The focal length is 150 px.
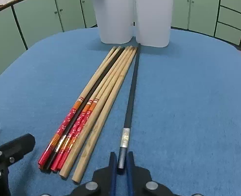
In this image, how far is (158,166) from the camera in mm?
115

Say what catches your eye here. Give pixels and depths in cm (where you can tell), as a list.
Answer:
- blue woven cloth (206, 119): 14.6 cm
- white plastic twin-cup holder (133, 13): 25.1 cm
- silver band (125, 137)

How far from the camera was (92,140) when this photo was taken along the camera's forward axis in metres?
0.134

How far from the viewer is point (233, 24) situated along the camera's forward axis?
51.52 inches

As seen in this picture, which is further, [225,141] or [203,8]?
[203,8]

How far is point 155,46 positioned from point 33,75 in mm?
238

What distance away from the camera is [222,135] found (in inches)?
5.09

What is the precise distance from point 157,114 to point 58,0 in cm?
173.2

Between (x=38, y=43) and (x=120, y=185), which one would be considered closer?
(x=120, y=185)

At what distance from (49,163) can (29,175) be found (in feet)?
0.092

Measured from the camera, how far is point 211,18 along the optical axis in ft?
4.727

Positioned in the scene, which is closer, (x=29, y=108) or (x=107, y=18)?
(x=29, y=108)

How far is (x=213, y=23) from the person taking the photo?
146.8 centimetres

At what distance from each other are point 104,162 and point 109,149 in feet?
0.047

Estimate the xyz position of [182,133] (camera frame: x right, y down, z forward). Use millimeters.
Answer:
(62, 33, 137)

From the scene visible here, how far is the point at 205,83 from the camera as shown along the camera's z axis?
0.192 metres

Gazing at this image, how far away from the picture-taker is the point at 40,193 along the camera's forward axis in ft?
0.330

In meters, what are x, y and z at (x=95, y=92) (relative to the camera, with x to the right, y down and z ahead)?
(-0.031, -0.007, 0.185)
